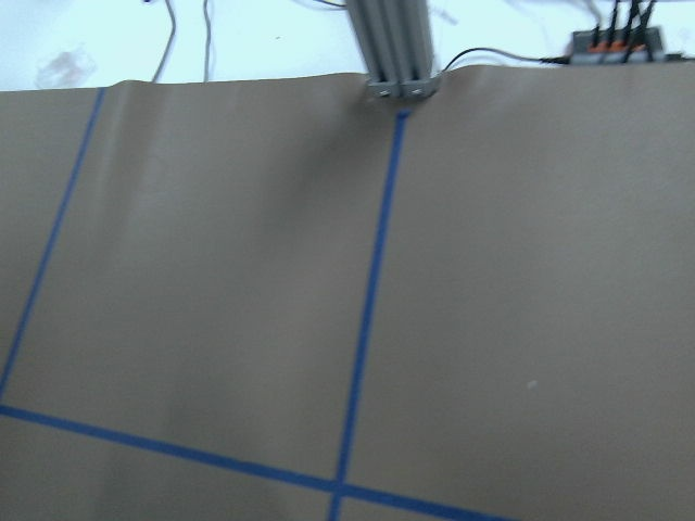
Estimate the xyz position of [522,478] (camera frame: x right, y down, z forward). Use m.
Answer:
(0.139, 0.174, 0.396)

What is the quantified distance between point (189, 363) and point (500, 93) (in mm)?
404

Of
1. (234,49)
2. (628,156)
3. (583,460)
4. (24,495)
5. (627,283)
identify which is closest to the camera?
(583,460)

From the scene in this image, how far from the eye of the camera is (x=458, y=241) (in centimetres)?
46.1

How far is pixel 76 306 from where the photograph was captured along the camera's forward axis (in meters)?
0.541

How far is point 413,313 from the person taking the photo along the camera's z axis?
45.3cm

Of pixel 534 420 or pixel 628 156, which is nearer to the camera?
pixel 534 420

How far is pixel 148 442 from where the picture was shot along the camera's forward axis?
0.478 metres

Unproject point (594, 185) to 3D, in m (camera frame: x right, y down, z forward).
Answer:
(0.220, -0.066, 0.447)

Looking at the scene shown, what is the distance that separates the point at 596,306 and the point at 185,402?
0.382m

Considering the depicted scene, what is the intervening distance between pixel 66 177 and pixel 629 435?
636 millimetres

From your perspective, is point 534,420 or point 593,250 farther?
point 593,250

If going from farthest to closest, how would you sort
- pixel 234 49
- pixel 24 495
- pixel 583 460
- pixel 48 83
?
pixel 48 83
pixel 234 49
pixel 24 495
pixel 583 460

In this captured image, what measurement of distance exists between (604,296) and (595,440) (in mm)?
116

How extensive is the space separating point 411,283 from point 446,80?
215mm

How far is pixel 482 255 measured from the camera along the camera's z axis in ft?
1.485

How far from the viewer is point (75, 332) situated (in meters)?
0.531

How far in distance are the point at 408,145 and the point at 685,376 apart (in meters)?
0.309

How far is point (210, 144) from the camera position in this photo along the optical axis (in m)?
0.559

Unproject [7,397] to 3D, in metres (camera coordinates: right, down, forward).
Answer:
(-0.361, 0.148, 0.528)

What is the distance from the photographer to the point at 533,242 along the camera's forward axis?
44.5 centimetres

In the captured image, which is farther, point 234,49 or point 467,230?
point 234,49

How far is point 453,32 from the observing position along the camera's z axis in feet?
1.978
